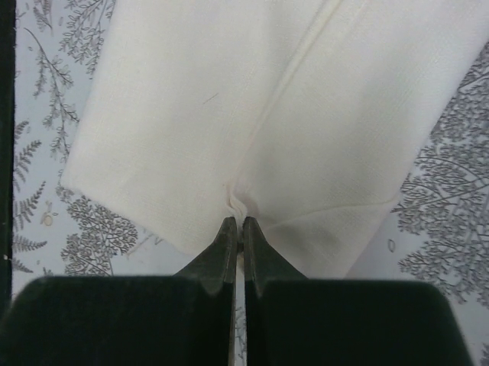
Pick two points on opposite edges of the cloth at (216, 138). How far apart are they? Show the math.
Actual span ≈ 19.4 cm
Edges: (76, 138), (424, 138)
Apparent span = 424 − 76 = 348 px
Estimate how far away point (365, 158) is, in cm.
13.5
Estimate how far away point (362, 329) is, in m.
0.031
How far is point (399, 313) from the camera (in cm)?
3.2
